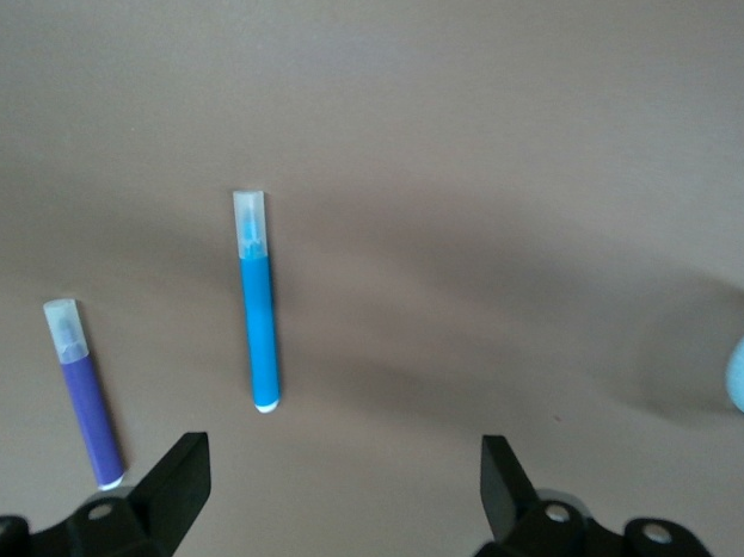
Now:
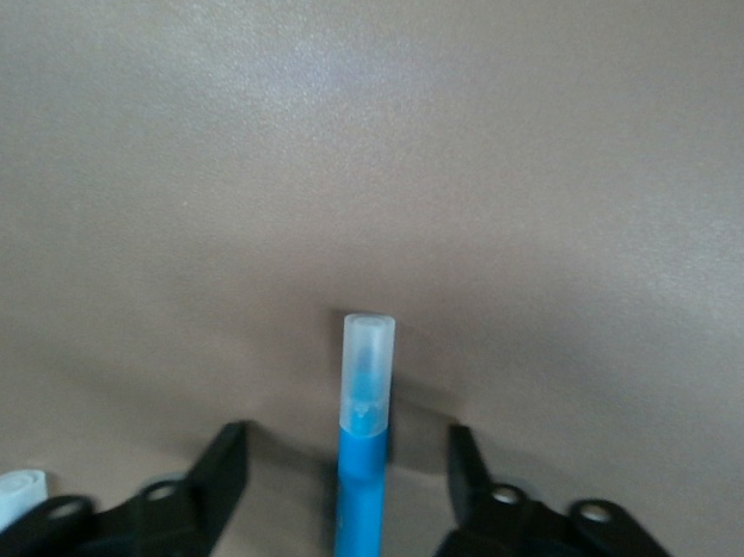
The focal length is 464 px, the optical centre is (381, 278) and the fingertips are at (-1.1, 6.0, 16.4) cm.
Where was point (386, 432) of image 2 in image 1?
[267, 259]
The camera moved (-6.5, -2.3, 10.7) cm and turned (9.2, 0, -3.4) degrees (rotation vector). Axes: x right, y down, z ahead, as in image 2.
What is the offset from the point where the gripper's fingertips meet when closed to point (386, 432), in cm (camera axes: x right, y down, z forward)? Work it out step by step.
In image 1: (267, 259)
Lens distortion: small
Without the rotation = (267, 259) rotated by (-9.2, 0, 3.4) degrees = (266, 327)
Disparity in x = 266 - 386 = -120 px
Pixels from centre = 266 - 381 = -115 px
Depth = (focal length × move right - pixels from centre × move ahead) / disparity = (464 × (-6.5) - (-115) × 10.7) / (-120) = (-3016 - (-1230.5)) / (-120) = -1785.5 / (-120) = 14.9 cm
Right of the camera = (x - centre x) × depth / focal length = (386 - 381) × 14.9 / 464 = 0.2 cm
Down from the camera = (y - centre y) × depth / focal length = (432 - 278) × 14.9 / 464 = 4.9 cm
Offset = (right, down, depth) - fingertips = (0.2, 4.9, 14.9) - (-1.1, 6.0, 16.4) = (1.3, -1.1, -1.5) cm
Between the fingers? maybe
